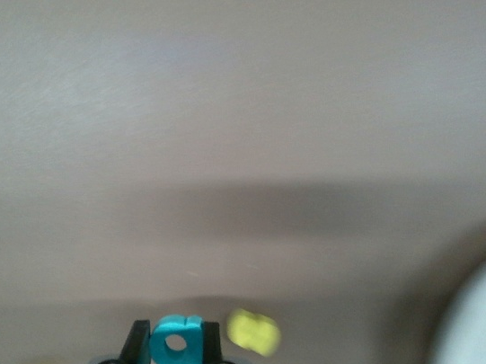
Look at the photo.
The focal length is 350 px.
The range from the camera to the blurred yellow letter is 7.9 inches.
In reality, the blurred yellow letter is 0.9 inches wide.
